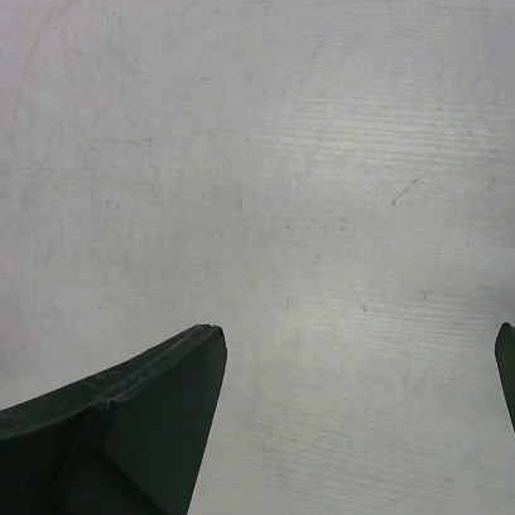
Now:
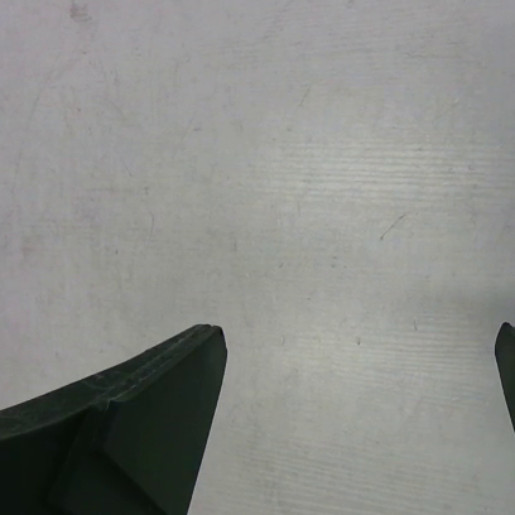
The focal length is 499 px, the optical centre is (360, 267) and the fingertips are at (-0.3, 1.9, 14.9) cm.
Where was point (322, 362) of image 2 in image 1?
[326, 328]
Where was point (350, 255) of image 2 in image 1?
[360, 218]
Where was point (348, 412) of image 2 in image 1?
[351, 379]
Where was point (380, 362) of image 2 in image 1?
[386, 331]
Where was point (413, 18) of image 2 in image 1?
out of view
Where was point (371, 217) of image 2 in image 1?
[384, 180]
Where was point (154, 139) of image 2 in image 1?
[159, 88]
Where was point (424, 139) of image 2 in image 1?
[444, 98]
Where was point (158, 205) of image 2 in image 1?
[161, 158]
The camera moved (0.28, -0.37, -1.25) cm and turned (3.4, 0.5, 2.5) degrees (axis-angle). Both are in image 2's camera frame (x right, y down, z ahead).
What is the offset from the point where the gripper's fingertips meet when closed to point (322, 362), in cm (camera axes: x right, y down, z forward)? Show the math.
Match in image 1: (326, 328)
Lens distortion: small
With the camera's turn undone = (326, 328) rotated by (-3.4, -0.5, -2.5) degrees = (325, 360)
Shift in x = 325 - 322 = 3 px, too small to triangulate
Depth by eye: about 33.0 cm
Right of the camera = (x - centre x) * depth / focal length = (322 - 360) * 33.0 / 499 = -2.5 cm
Down from the camera = (y - centre y) * depth / focal length = (362 - 267) * 33.0 / 499 = 6.3 cm
From the fingertips = (right, down, depth) - fingertips = (-2.5, 6.3, 33.0) - (-0.3, 1.9, 14.9) = (-2.2, 4.4, 18.1) cm
If I closed now, would that point be between the fingertips? no
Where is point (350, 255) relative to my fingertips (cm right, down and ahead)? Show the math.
Match in image 1: (360, 218)
Lens distortion: small
With the camera's turn undone = (360, 218) rotated by (-3.4, -0.5, -2.5) degrees = (354, 248)
Shift in y = 248 - 255 = -7 px, too small to triangulate
Depth by eye: about 31.7 cm
Right of the camera = (x - centre x) * depth / focal length = (350 - 360) * 31.7 / 499 = -0.6 cm
Down from the camera = (y - centre y) * depth / focal length = (255 - 267) * 31.7 / 499 = -0.8 cm
From the fingertips = (right, down, depth) - fingertips = (-0.6, -0.8, 31.7) - (-0.3, 1.9, 14.9) = (-0.3, -2.7, 16.8) cm
If I closed now, would that point be between the fingertips? no
